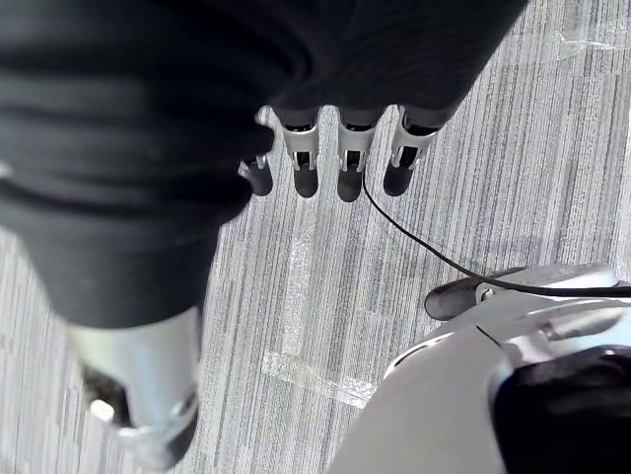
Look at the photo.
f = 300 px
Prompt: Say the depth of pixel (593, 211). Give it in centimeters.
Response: 45cm.

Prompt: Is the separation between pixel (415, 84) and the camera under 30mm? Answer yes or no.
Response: No.

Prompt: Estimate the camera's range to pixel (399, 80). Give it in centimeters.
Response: 7cm.

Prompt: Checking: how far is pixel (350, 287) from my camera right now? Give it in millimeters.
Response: 585mm.

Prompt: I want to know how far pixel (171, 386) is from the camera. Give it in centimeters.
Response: 7cm.

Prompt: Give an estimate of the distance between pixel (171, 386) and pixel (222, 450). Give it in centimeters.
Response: 78cm.

